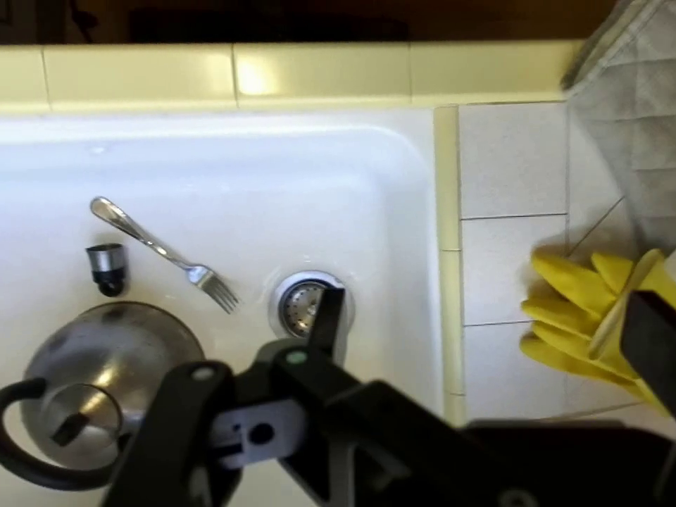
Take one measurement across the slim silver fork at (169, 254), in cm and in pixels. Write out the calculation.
Actual size ≈ 21.2 cm
Edges: (93, 198), (237, 304)
Size in pixels = √((237 - 93)² + (304 - 198)²) = 179 px
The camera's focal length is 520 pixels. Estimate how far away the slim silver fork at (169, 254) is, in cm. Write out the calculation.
Depth = focal length · actual size / size in pixels = 520 · 21.2 / 179 = 61.6 cm
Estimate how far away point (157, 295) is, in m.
0.652
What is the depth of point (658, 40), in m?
0.403
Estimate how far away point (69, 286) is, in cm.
64.6
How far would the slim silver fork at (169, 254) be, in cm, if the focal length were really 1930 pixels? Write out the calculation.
Depth = focal length · actual size / size in pixels = 1930 · 21.2 / 179 = 228.6 cm
